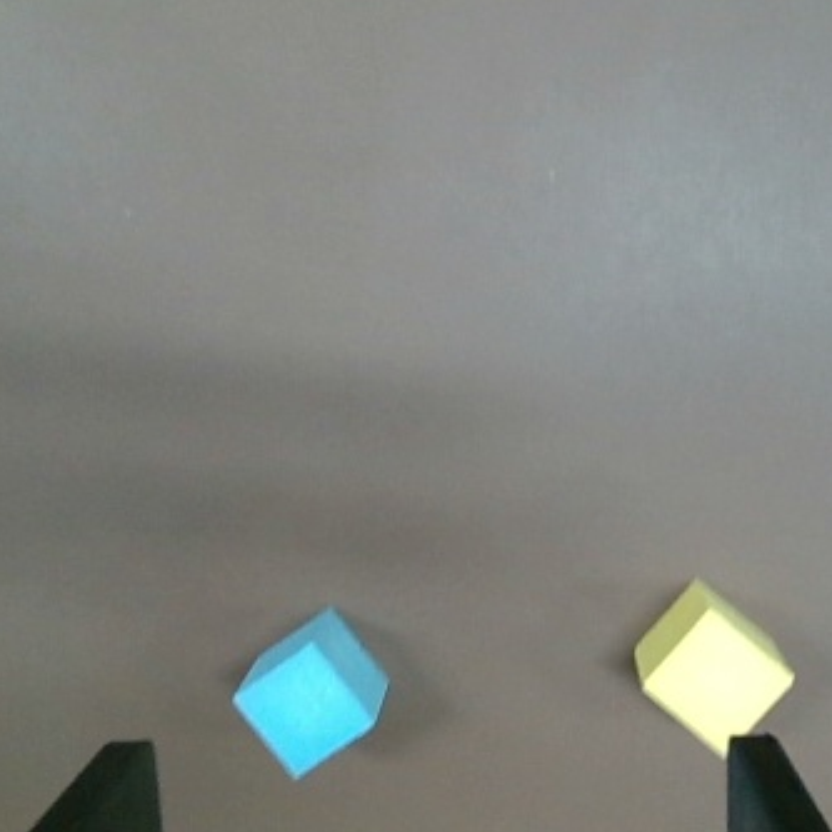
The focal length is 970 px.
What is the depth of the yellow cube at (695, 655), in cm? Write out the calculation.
Physical span ≈ 8.0 cm
Opposite edges: (655, 622), (765, 713)
Apparent span = sqrt((765 - 655)^2 + (713 - 622)^2) = 143 px
Distance from the camera = focal length * physical span / apparent span = 970 * 8.0 / 143 = 54.3 cm
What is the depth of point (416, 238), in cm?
57.3
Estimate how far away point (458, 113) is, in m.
0.56
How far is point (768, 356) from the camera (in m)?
0.57
